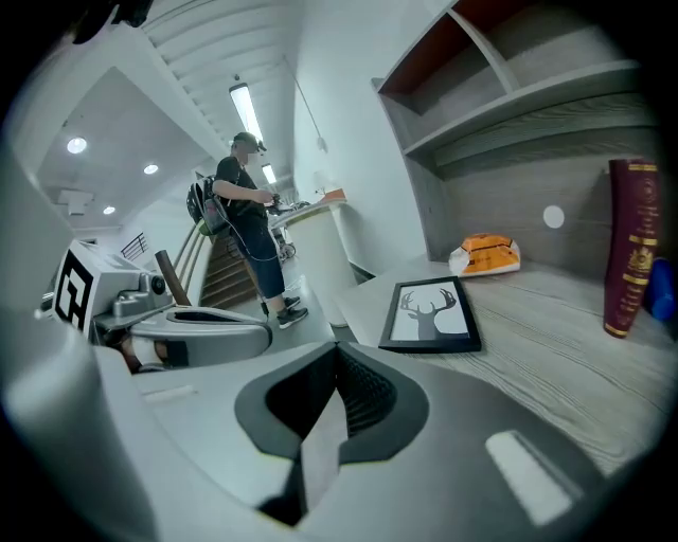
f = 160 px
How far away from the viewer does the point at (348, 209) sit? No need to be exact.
Around 4 feet.
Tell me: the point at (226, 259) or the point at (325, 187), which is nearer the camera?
The point at (325, 187).
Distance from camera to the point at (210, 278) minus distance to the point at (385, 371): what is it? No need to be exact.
Around 8 feet.
